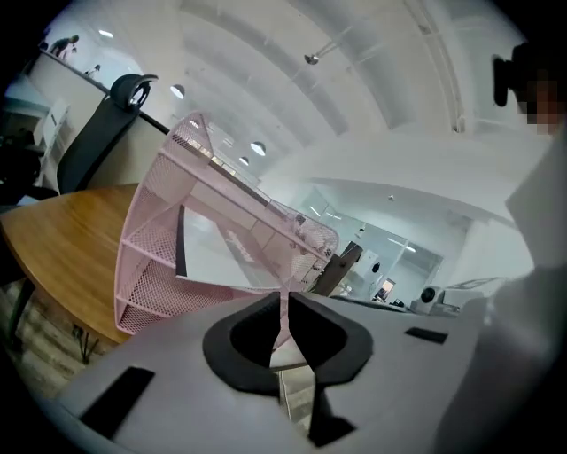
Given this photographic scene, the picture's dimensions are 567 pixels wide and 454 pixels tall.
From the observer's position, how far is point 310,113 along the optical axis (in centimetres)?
277.3

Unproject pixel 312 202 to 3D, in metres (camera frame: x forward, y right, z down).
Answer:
(4.176, 0.885, -0.747)

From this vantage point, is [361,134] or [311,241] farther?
[361,134]

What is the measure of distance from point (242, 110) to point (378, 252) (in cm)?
606.6

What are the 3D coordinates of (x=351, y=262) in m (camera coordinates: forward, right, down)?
(1.485, 0.803, 0.435)

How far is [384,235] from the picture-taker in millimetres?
2915

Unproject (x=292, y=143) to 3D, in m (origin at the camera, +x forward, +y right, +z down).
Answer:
(4.106, 0.280, -2.808)

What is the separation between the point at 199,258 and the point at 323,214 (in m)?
4.501

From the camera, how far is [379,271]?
2.626 m

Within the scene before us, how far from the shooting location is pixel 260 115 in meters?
3.617

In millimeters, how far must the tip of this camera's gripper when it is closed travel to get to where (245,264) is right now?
113

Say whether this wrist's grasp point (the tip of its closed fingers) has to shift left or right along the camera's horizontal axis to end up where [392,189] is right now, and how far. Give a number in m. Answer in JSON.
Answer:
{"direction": "right", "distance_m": 1.445}

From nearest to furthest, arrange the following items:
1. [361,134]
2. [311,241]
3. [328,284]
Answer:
[311,241] → [328,284] → [361,134]

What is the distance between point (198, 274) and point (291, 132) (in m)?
4.707

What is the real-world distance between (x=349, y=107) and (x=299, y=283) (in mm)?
3415

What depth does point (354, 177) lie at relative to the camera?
2012 mm

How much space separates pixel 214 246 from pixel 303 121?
4.198m

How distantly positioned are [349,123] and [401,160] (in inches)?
68.45

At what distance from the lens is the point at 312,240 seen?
0.753 feet

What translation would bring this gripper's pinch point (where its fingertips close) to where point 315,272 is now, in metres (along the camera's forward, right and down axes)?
(0.087, 0.040, 0.019)

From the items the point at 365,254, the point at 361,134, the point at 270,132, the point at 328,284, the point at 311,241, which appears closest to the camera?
the point at 311,241

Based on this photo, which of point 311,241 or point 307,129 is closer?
point 311,241

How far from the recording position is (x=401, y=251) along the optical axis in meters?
2.440

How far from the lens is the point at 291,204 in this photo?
12.923ft

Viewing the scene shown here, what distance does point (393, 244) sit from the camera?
265.1 centimetres

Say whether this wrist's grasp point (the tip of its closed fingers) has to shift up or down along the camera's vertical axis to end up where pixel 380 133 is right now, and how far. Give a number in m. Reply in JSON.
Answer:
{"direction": "up", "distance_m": 1.824}

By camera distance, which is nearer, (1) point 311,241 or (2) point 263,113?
(1) point 311,241
